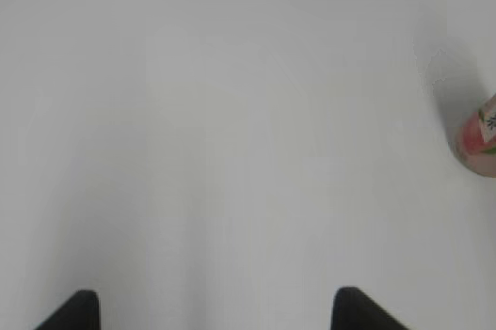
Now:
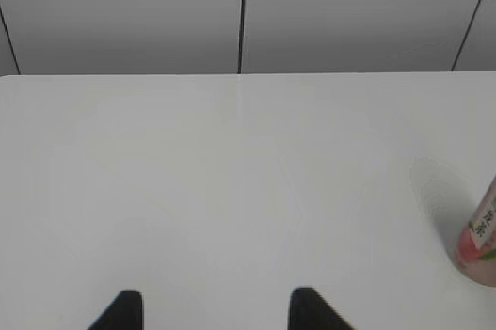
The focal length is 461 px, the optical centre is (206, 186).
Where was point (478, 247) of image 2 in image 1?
[486, 140]
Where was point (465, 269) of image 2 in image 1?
[466, 160]
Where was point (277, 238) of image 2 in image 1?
[268, 134]
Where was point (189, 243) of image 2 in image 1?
[172, 146]
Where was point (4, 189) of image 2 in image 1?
out of view
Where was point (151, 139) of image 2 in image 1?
[115, 11]
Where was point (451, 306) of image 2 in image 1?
[448, 202]
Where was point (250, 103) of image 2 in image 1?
out of view
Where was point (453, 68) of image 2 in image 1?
out of view
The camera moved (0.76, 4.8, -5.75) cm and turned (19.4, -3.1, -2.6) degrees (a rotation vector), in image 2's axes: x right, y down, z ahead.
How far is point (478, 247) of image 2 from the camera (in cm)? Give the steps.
In image 1: (486, 140)
Lens distortion: small
Corrected for the turn = (486, 140) rotated by (-19.4, 3.1, 2.6) degrees = (529, 314)
Parallax in y = 314 - 247 = 67 px
Pixels from centre = 314 - 186 = 128 px
Depth = (focal length · move down - pixels from centre · move ahead) / parallax = (461 · 4.8 - 128 · (-5.75)) / 67 = (2212.8 - (-736)) / 67 = 2948.8 / 67 = 44.0 cm
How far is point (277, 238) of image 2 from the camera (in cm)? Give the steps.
In image 1: (268, 134)
Lens distortion: small
Corrected for the turn = (268, 134) rotated by (-19.4, 3.1, 2.6) degrees = (294, 296)
Parallax in y = 296 - 238 = 58 px
Pixels from centre = 296 - 186 = 110 px
Depth = (focal length · move down - pixels from centre · move ahead) / parallax = (461 · 4.8 - 110 · (-5.75)) / 58 = (2212.8 - (-632.5)) / 58 = 2845.3 / 58 = 49.1 cm
